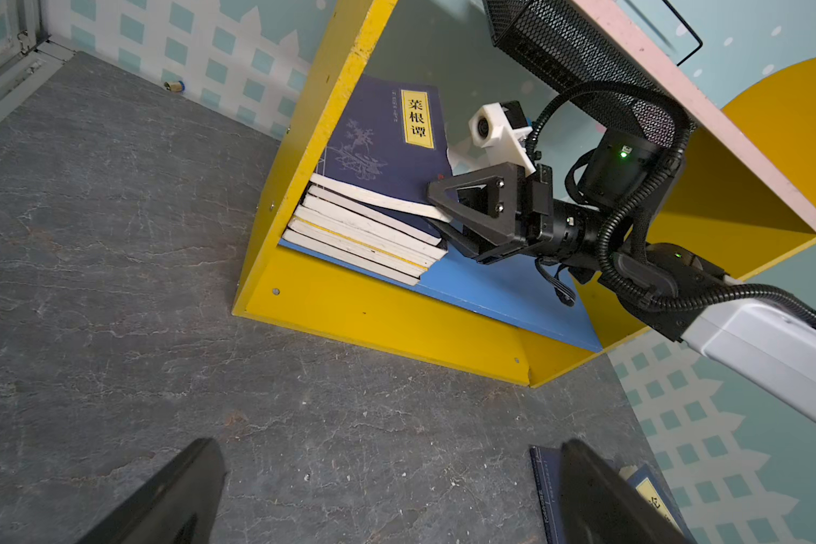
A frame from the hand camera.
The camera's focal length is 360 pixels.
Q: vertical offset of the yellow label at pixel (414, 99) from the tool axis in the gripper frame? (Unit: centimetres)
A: In the tool frame, the vertical correction needed to align with the yellow label at pixel (414, 99) is 5.2 cm up.
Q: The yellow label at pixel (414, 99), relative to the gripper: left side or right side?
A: To line up with the yellow label at pixel (414, 99), the gripper must shift right.
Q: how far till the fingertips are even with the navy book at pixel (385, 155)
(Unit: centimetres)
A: The navy book at pixel (385, 155) lies ahead of the gripper tips, along the gripper axis, by 27.9 cm.
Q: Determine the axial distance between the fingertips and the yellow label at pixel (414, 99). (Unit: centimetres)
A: Ignoring sideways offset, the yellow label at pixel (414, 99) is ahead of the fingertips along the tool axis by 38.1 cm.
